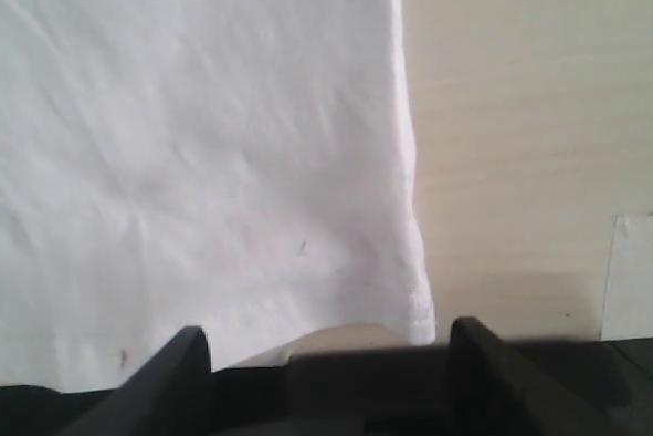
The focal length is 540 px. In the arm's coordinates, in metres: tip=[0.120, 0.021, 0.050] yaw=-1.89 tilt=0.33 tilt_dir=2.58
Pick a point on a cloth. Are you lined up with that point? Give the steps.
Cloth: pixel (193, 139)
Going straight down, the gripper lands at: (346, 215)
Offset right in the image ≈ -0.045 m
Offset up in the image ≈ 0.021 m
Image right, in the arm's axes = (cos(yaw), sin(yaw)) = (cos(-1.89), sin(-1.89)) = (-0.314, -0.949)
Image up, in the arm's axes = (-sin(yaw), cos(yaw)) = (0.949, -0.314)
Move = offset right × image right + offset up × image up = -0.045 × (-0.314, -0.949) + 0.021 × (0.949, -0.314) = (0.034, 0.036) m
New position = tip + move = (0.120, 0.021) + (0.034, 0.036) = (0.154, 0.057) m
Length of the move = √(0.034² + 0.036²) = 0.050 m
Lined up (within 0.02 m)? 0.050 ≥ 0.02, so no
